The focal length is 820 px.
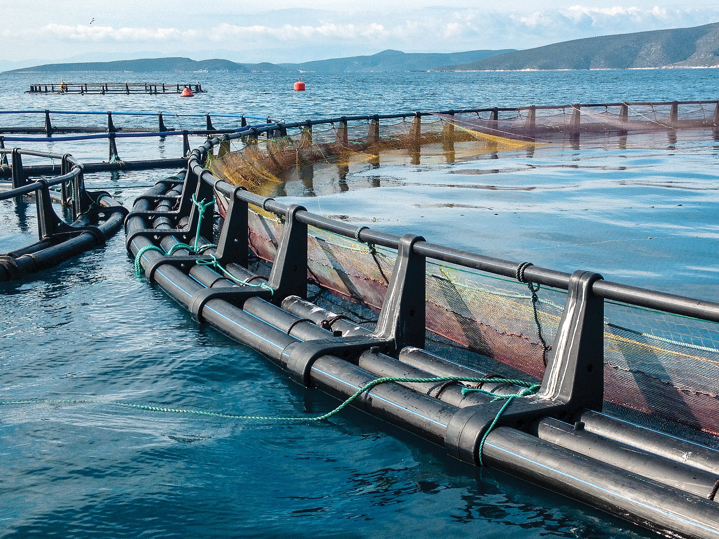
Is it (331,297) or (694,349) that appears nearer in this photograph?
(694,349)

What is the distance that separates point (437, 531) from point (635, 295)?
192 cm

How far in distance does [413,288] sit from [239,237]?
14.4 ft

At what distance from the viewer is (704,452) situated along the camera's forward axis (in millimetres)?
4987

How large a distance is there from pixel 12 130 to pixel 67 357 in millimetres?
27321

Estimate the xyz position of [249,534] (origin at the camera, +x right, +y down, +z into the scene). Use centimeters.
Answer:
(-64, 156, 485)

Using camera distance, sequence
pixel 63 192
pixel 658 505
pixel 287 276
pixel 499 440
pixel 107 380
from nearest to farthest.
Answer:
pixel 658 505
pixel 499 440
pixel 107 380
pixel 287 276
pixel 63 192

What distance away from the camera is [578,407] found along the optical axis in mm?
5722

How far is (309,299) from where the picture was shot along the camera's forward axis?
32.1 feet

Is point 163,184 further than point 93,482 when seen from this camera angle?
Yes

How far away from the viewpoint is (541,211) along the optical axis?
53.5ft

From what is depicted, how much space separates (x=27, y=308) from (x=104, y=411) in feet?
13.0

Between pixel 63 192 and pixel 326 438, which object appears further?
pixel 63 192

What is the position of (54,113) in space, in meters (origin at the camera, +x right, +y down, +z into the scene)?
(-12.41, -6.36, 35.61)

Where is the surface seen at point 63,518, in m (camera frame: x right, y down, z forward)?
(-1.78, 1.51, 5.11)

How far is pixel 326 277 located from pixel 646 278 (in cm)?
420

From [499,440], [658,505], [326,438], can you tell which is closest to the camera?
[658,505]

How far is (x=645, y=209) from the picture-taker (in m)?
16.3

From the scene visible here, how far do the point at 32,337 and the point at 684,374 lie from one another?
6640 mm

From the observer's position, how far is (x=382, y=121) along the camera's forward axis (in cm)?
5246

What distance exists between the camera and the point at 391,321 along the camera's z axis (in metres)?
7.41

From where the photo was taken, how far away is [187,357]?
8274 mm

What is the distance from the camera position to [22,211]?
64.6 feet
